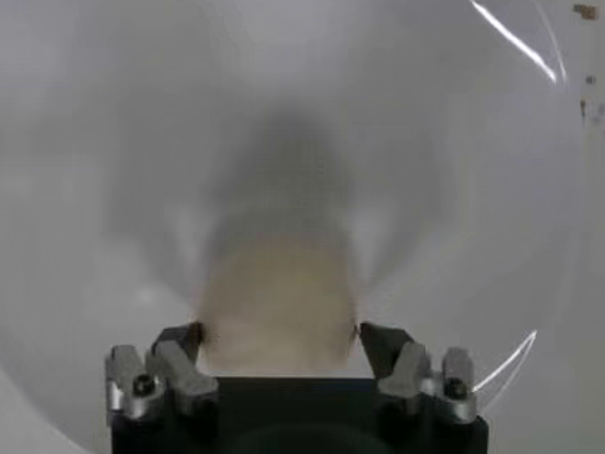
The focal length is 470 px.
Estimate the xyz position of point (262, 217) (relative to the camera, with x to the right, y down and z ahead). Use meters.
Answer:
(-0.022, -0.005, 0.248)

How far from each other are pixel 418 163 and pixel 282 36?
0.327ft

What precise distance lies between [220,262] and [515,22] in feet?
0.656

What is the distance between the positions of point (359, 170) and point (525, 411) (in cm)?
17.2

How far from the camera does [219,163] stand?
242mm

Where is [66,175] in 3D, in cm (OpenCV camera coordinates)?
(-11.8, -2.5, 22.5)

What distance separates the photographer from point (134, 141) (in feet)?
0.759

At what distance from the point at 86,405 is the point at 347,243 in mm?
160

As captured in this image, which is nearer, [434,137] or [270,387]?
[270,387]

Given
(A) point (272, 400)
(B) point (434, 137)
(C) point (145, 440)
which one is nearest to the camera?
(C) point (145, 440)

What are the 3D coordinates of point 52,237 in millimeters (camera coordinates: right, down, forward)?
(-125, 5, 225)

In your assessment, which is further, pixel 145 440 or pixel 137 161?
pixel 137 161

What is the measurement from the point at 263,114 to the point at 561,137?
16.5cm

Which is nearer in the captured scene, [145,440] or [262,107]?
[145,440]

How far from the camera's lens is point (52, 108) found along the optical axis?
21.9 centimetres

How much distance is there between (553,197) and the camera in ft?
0.907

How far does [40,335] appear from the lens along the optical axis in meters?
0.224

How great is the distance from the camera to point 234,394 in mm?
157

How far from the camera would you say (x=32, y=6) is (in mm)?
206

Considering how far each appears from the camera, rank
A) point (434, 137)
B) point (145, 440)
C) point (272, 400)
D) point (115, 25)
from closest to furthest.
point (145, 440) < point (272, 400) < point (115, 25) < point (434, 137)

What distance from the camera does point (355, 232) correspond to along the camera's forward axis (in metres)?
0.260

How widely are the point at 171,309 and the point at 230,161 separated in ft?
0.273

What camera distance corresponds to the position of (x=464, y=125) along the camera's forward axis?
26.5cm
